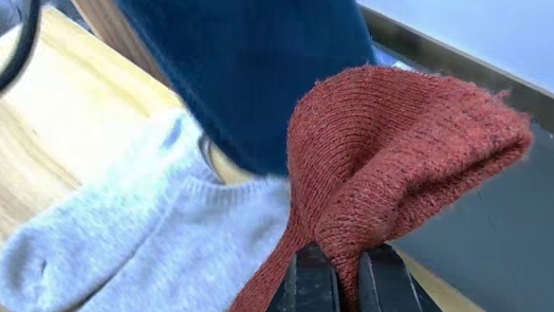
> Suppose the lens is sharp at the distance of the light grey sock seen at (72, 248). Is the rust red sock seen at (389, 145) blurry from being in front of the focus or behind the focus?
in front of the focus
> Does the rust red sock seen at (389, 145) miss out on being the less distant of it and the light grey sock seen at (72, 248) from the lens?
no
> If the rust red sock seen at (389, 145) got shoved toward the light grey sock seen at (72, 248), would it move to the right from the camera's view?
no
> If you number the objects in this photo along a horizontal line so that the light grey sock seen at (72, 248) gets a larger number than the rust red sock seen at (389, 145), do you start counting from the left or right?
right
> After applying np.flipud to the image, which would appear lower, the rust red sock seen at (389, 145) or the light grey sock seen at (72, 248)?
the rust red sock
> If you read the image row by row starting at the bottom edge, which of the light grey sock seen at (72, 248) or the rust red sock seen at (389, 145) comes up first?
the light grey sock
